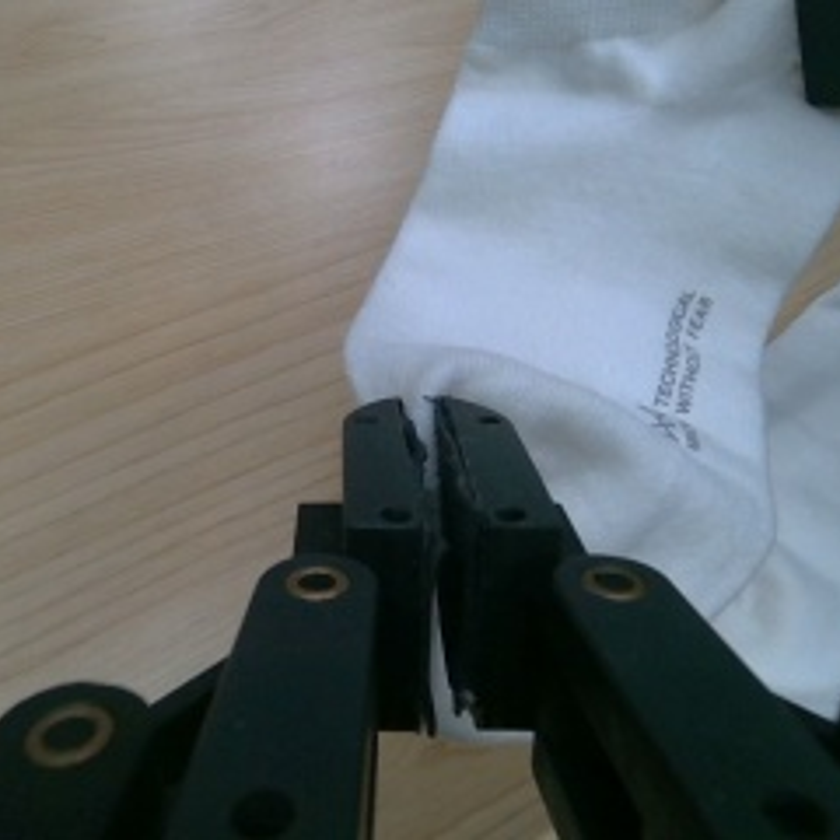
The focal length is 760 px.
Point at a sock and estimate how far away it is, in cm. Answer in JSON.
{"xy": [638, 183], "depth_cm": 14.8}
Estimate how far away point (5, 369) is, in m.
0.200
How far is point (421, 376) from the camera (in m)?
0.135
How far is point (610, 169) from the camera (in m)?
0.149
